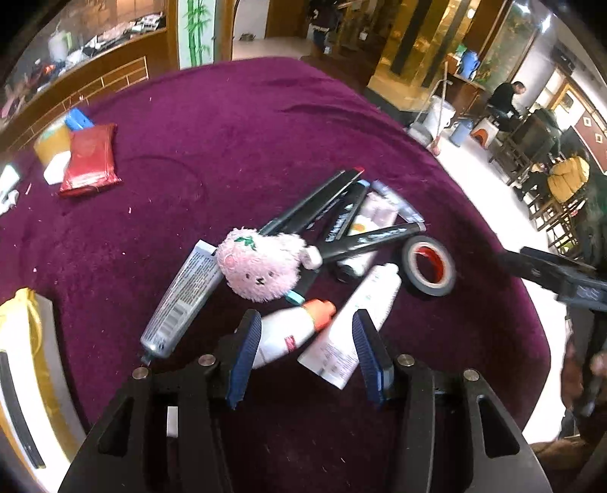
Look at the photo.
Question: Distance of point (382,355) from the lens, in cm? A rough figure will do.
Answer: ~8 cm

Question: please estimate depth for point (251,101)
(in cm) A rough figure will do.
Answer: ~30 cm

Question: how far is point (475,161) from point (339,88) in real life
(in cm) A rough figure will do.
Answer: ~255 cm

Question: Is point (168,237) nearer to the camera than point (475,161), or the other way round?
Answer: point (168,237)

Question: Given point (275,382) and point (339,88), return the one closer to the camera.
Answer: point (275,382)

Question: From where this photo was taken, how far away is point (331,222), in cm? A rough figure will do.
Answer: ~20 cm

